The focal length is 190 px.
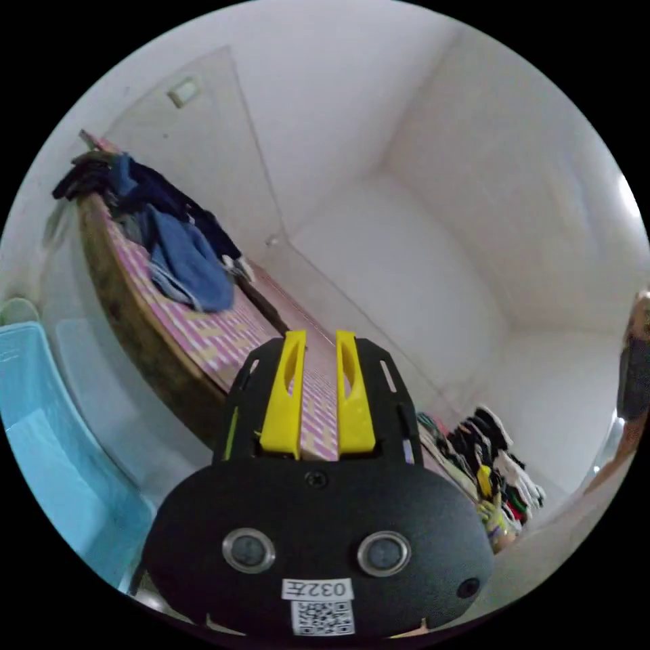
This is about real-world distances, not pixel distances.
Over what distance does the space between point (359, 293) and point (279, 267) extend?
1010 mm

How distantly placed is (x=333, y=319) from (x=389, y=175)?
86.30 inches

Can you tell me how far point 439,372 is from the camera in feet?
7.692

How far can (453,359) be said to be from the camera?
2.325 m

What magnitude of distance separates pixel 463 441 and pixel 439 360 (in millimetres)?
1457

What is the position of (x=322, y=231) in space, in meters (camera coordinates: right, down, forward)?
(-0.065, -1.210, 2.129)

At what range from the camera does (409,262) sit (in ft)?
7.121

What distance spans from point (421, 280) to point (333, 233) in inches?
48.97

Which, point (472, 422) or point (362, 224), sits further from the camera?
point (362, 224)

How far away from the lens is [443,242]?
214.2 centimetres

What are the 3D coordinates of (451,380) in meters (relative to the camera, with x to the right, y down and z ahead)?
(1.794, 0.707, 2.369)

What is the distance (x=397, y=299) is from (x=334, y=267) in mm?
856

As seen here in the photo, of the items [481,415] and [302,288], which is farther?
[302,288]

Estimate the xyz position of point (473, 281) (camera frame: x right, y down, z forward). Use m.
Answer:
(2.077, -0.721, 2.198)

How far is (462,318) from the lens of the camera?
7.415 ft

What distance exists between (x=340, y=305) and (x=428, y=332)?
3.936 feet

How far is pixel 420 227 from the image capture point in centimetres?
212.3

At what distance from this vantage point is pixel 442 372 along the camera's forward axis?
234.4 centimetres

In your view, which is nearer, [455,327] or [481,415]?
[481,415]

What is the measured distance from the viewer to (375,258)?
2167 mm

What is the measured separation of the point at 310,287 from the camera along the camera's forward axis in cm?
221.5
